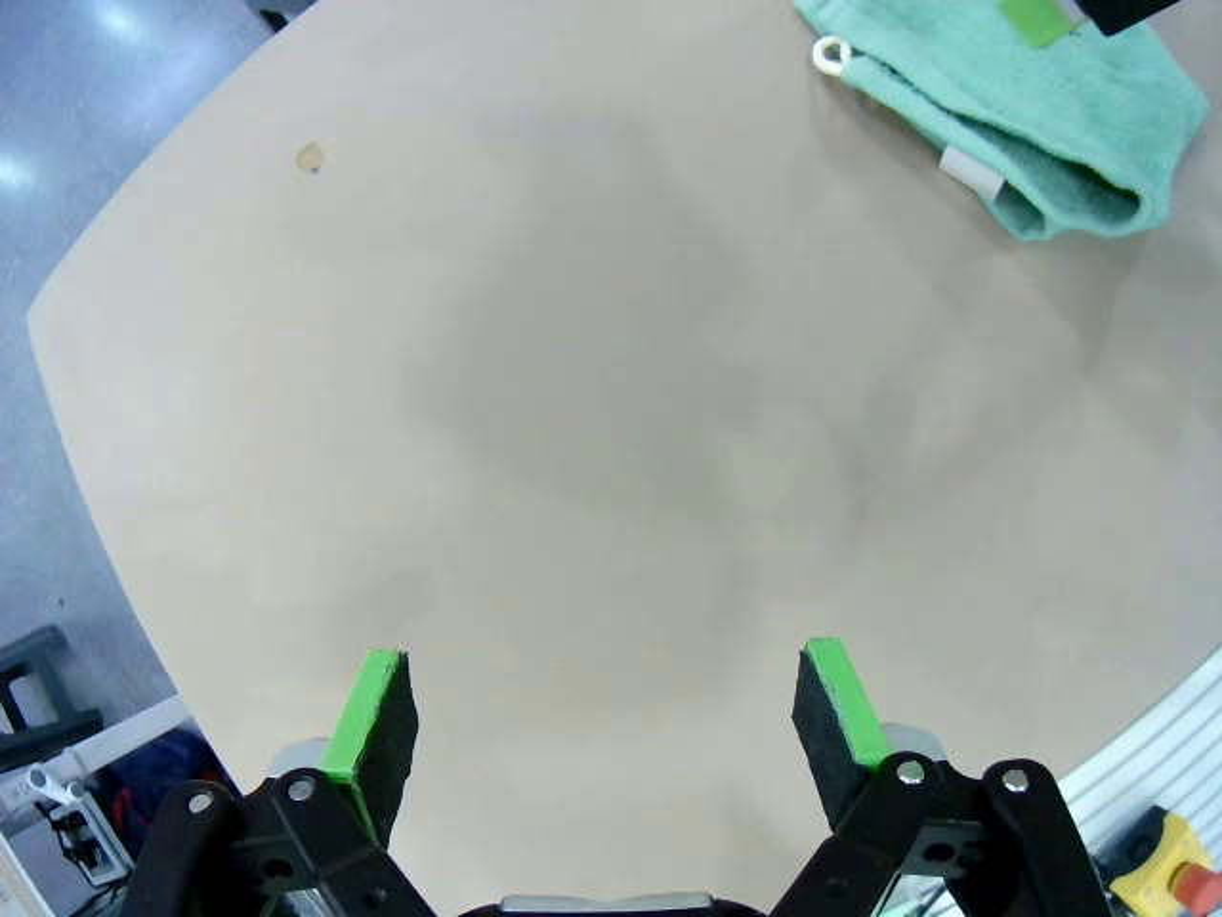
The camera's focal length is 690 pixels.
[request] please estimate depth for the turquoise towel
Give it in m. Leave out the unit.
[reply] 0.259
